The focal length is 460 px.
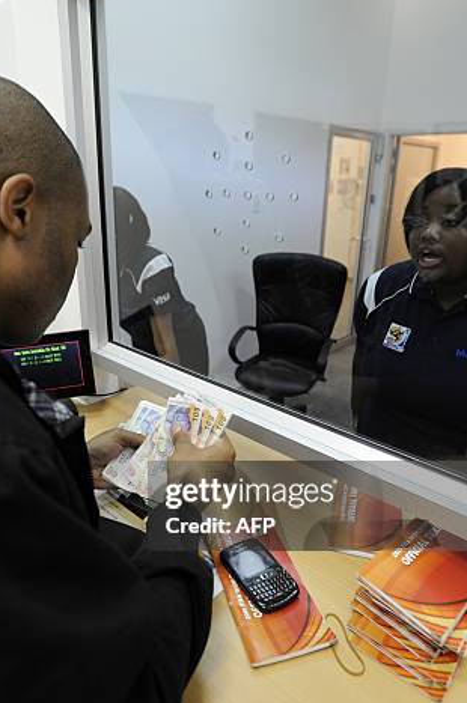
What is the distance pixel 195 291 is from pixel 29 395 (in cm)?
200

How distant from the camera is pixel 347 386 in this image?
70.4 inches

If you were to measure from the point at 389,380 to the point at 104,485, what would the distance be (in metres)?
0.81

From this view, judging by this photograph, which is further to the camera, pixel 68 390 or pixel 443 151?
pixel 443 151

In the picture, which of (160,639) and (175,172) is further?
(175,172)

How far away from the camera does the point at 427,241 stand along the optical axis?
128cm

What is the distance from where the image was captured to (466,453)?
833 mm

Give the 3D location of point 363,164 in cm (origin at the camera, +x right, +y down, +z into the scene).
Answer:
(78, -113, 281)

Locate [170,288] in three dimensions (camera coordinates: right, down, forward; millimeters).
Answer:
(-242, -243, 1769)

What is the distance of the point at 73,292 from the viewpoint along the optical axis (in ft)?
4.94

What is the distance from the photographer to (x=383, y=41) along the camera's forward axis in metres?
2.63

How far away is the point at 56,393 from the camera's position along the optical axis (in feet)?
4.14

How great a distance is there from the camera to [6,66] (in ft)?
4.35

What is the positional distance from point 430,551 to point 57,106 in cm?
144

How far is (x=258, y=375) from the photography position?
2194 mm

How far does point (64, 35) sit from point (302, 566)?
1.40 metres

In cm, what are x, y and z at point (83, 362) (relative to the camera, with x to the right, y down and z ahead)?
(-42, 3, 128)

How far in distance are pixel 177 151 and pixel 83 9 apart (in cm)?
109

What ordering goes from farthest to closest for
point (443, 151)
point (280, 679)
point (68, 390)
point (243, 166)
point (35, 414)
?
point (243, 166) → point (443, 151) → point (68, 390) → point (280, 679) → point (35, 414)

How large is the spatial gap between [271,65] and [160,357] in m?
2.00

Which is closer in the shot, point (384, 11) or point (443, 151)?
point (443, 151)

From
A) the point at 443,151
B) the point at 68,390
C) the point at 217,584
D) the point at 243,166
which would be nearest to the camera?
the point at 217,584

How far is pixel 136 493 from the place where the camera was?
972 millimetres
